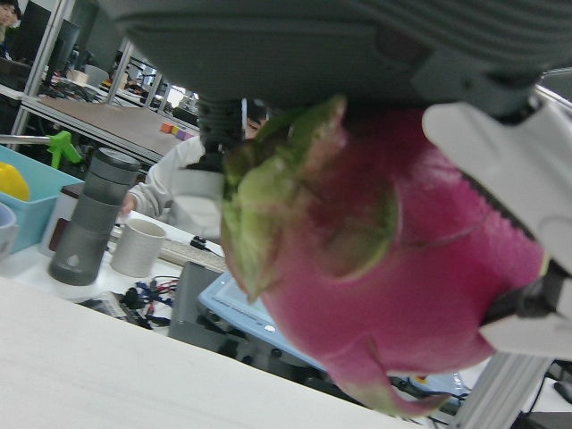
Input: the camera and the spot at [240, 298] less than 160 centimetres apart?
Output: yes
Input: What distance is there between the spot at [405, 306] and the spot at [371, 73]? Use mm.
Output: 57 millimetres
